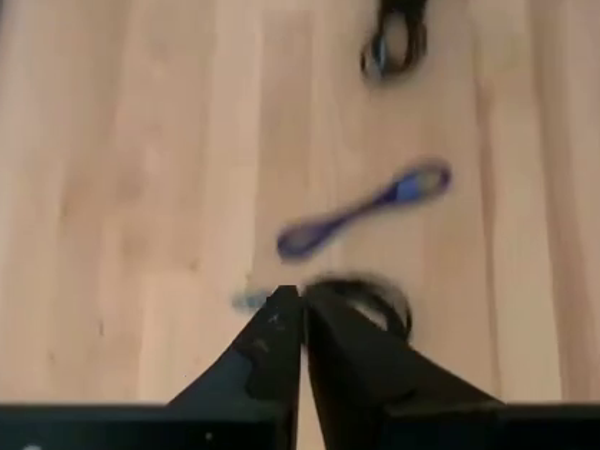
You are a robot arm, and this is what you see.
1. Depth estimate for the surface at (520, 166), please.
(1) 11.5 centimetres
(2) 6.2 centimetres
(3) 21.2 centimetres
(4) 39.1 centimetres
4
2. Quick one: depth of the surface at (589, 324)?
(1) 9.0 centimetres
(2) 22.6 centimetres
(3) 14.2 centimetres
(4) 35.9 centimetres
4
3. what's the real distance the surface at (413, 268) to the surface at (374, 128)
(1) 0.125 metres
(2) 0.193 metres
1
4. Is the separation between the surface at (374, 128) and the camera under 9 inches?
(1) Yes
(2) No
2
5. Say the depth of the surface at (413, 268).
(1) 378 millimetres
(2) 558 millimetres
1
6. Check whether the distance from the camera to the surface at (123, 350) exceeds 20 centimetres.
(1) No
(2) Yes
2
